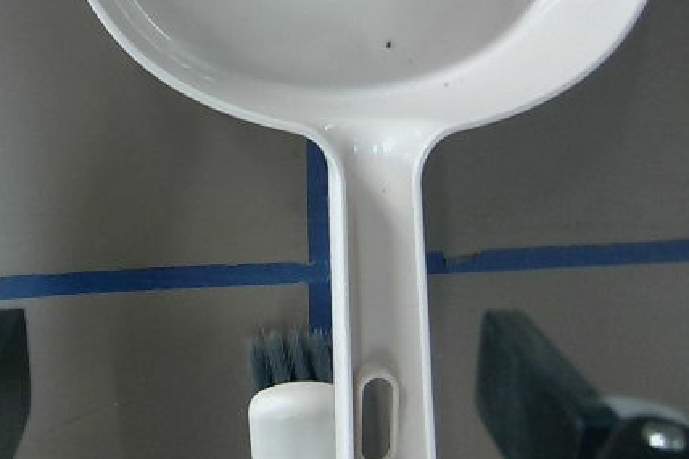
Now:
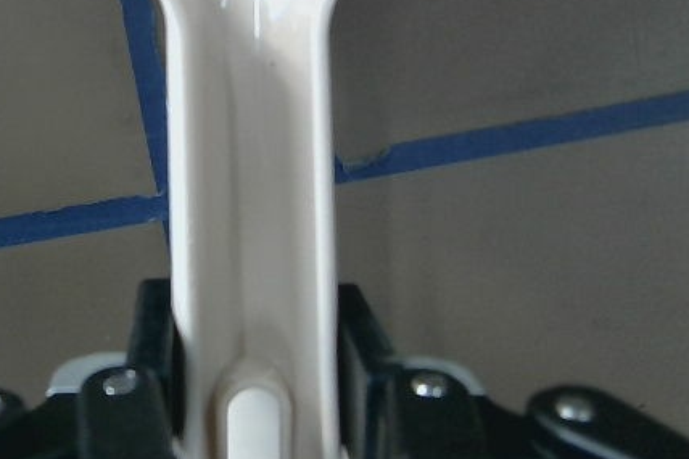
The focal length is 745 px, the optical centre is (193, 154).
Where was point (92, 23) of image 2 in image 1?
[283, 134]
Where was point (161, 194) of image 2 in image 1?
[312, 264]
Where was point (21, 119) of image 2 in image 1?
[220, 196]
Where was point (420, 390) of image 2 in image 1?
on the gripper
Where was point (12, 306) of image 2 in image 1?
[188, 334]
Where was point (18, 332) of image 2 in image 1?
[189, 355]
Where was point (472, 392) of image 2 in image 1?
on the gripper
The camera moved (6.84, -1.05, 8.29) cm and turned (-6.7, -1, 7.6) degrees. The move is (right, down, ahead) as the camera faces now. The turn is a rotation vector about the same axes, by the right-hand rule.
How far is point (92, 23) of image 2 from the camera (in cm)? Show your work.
Match in image 1: (283, 134)
Lens distortion: small
With the camera's turn undone = (283, 134) rotated by (6.7, 1, -7.6) degrees = (288, 33)
Shift in x = 288 − 92 = 196 px
Pixels from centre = 288 − 193 = 95 px
Depth = (focal length × move right − pixels from centre × move ahead) ÷ shift = (745 × 6.84 − 95 × 8.29) ÷ 196 = (5095.8 − 787.55) ÷ 196 = 4308.25 ÷ 196 = 22.0 cm
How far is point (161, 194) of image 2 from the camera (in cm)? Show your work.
Match in image 1: (312, 264)
Lens distortion: small
With the camera's turn undone = (312, 264) rotated by (6.7, 1, -7.6) degrees = (332, 159)
Shift in x = 332 − 161 = 171 px
Pixels from centre = 332 − 193 = 139 px
Depth = (focal length × move right − pixels from centre × move ahead) ÷ shift = (745 × 6.84 − 139 × 8.29) ÷ 171 = (5095.8 − 1152.31) ÷ 171 = 3943.49 ÷ 171 = 23.1 cm
